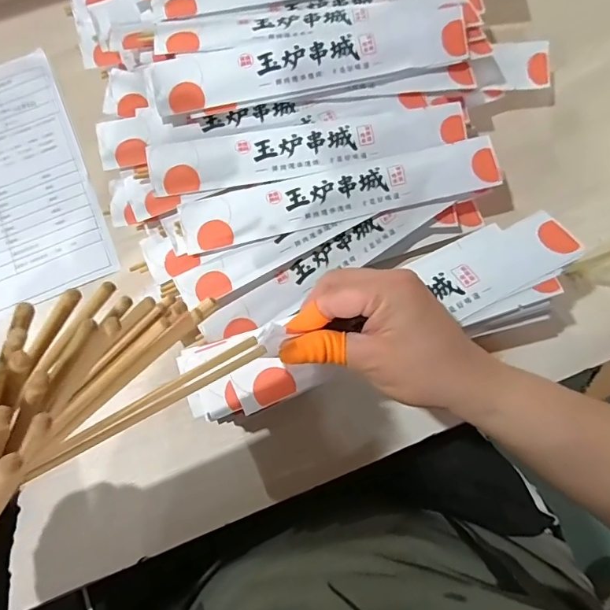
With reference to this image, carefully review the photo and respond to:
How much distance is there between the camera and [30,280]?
1.356ft

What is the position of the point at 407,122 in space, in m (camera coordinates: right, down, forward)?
(0.087, -0.162, 0.417)

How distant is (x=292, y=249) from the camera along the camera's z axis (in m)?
0.40

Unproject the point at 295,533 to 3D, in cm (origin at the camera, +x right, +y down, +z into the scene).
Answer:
(-1.1, 18.0, 37.9)

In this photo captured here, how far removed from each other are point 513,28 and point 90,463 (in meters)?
0.61

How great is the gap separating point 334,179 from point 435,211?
0.10m

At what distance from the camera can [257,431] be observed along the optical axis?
395 millimetres

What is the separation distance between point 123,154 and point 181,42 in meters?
0.12

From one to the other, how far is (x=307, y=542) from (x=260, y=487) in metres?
0.05

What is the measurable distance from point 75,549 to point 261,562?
5.85 inches

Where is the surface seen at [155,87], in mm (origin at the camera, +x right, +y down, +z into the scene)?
(-129, -186, 376)

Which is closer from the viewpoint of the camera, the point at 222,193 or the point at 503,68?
the point at 222,193

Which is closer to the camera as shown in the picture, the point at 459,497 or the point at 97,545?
the point at 97,545

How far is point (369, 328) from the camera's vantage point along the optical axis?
0.958 feet

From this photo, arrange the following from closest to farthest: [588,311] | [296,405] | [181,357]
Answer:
[181,357]
[296,405]
[588,311]

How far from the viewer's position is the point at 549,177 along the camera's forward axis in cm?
50.0

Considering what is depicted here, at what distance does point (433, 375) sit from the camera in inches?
11.19

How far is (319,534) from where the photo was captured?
0.36 m

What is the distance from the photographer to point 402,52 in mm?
409

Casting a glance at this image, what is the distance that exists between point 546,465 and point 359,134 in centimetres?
28.3

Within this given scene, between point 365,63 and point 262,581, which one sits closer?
point 262,581

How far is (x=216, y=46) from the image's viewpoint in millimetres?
409

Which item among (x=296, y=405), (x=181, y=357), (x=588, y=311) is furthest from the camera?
(x=588, y=311)
